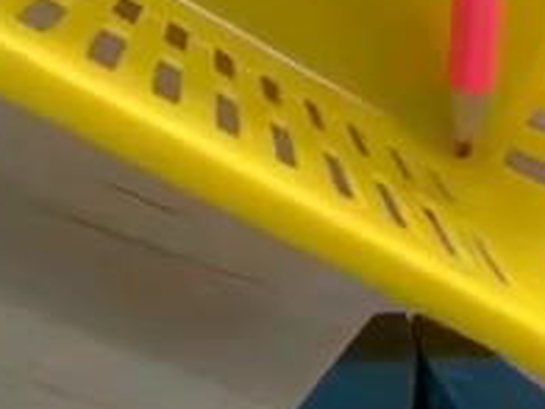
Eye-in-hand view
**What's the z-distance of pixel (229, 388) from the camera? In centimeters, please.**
It's roughly 15.1 cm from the lens.

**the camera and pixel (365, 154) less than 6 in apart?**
yes

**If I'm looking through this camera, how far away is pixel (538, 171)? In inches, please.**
The camera is 5.2 in from pixel (538, 171).

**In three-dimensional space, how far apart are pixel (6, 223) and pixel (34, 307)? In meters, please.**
I'd say 0.014 m.

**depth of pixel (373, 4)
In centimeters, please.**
Around 14.1 cm.

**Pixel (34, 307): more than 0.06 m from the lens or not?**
yes

